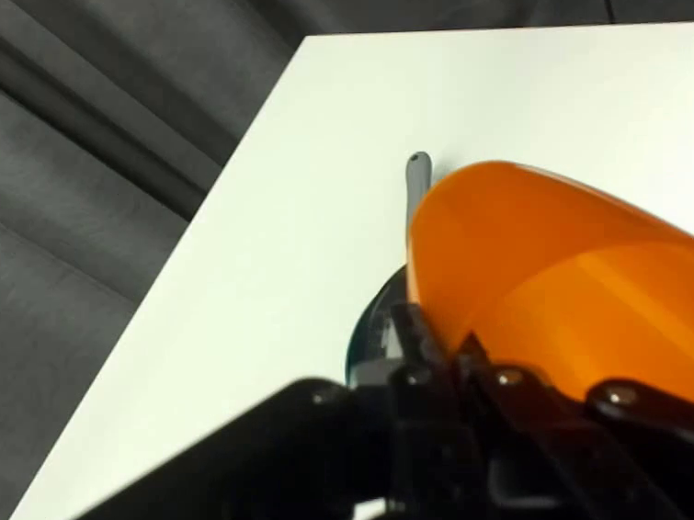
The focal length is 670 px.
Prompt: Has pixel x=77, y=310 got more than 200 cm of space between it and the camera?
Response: No

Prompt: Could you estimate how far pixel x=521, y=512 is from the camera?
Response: Measured from the camera, pixel x=521, y=512 is 9.7 cm away.

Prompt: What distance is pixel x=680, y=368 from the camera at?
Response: From the lens, pixel x=680, y=368 is about 18.4 cm away.

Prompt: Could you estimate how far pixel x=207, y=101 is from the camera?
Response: In camera coordinates, pixel x=207, y=101 has a depth of 117.4 cm.

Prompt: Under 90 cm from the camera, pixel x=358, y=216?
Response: Yes

